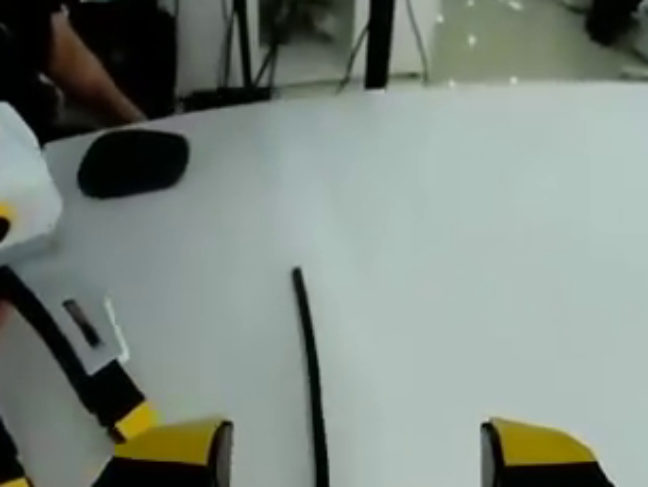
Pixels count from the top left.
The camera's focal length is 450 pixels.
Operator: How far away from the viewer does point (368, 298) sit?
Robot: 11.2 inches
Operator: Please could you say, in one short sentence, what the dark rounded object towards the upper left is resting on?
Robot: It is resting on the white table.
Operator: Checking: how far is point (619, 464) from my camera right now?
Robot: 8.0 inches
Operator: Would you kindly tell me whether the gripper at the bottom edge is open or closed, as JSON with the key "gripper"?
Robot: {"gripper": "open"}
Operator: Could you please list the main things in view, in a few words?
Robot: White table, thin black strip, black rounded object, yellow-and-black grippers, person's arm
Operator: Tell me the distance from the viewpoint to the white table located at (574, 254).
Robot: 12.3 inches
